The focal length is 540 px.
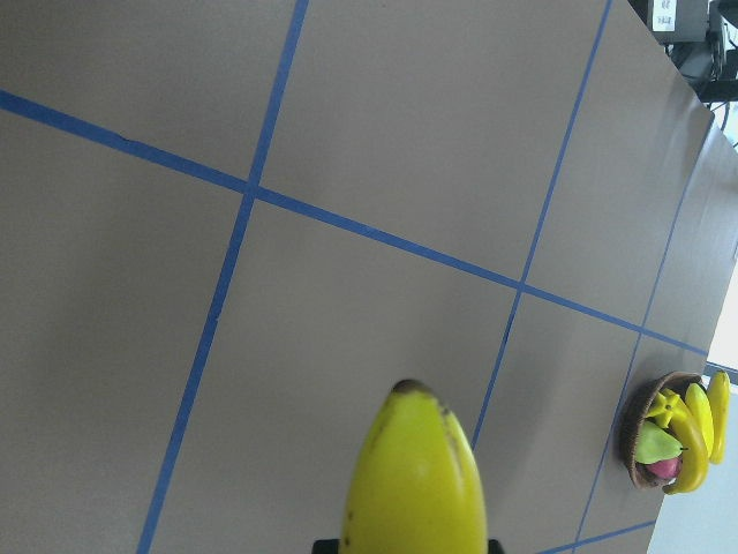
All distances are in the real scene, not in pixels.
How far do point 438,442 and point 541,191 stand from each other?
0.583 metres

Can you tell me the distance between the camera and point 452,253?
578mm

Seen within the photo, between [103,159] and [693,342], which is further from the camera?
[693,342]

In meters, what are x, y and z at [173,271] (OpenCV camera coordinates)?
(-0.142, -0.005, 0.388)

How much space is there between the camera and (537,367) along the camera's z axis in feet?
2.417

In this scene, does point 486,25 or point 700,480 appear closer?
point 486,25

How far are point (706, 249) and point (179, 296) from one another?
3.406ft

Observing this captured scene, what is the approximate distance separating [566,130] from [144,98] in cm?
50.7

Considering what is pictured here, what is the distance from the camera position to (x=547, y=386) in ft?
2.504

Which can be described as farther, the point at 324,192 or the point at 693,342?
the point at 693,342

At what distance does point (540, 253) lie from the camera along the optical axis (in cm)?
68.4

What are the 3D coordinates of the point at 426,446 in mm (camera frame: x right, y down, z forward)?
(14, 40, 128)

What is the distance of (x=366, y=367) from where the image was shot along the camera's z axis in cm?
53.0

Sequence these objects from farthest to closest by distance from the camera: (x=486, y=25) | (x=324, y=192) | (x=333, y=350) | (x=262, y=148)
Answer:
(x=486, y=25), (x=333, y=350), (x=324, y=192), (x=262, y=148)

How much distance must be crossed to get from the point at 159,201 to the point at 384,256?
21.8cm

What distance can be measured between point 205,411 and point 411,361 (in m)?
0.227

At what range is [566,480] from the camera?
0.865 m

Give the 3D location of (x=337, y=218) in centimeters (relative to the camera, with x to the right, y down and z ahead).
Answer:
(-2.8, -5.3, 47.1)

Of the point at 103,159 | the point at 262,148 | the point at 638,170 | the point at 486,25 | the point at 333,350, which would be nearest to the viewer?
the point at 103,159

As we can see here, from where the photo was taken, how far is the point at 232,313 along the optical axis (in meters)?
0.425

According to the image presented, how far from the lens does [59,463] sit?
1.196ft

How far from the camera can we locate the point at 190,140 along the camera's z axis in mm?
377

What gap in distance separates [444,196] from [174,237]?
0.920 feet
